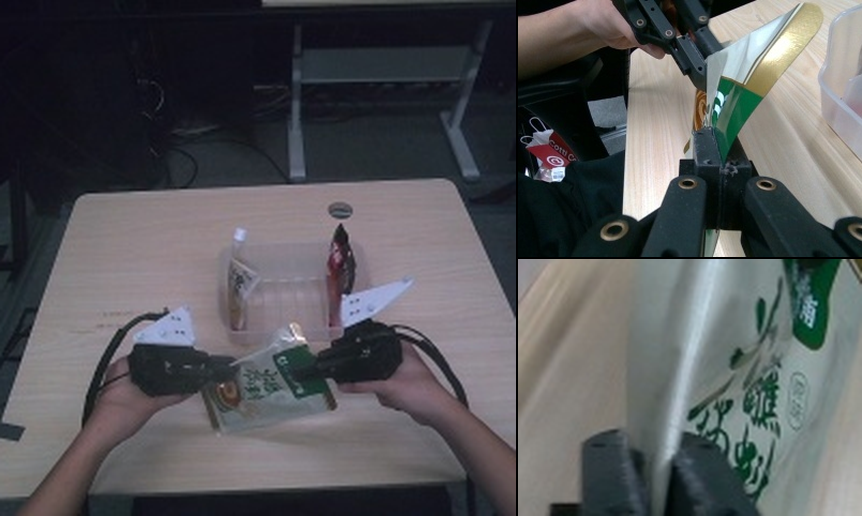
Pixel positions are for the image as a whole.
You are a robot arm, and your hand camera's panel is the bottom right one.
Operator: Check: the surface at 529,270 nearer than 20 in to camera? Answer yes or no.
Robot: Yes.
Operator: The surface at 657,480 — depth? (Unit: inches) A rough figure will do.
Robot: I'd estimate 4 in.
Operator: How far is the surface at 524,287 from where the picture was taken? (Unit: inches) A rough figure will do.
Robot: Depth: 10 in.
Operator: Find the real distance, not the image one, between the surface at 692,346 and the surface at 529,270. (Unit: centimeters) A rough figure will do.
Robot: About 18 cm, straight-line.
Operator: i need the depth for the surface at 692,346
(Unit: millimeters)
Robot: Roughly 105 mm.
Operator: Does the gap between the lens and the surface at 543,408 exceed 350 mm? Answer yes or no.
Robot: No.
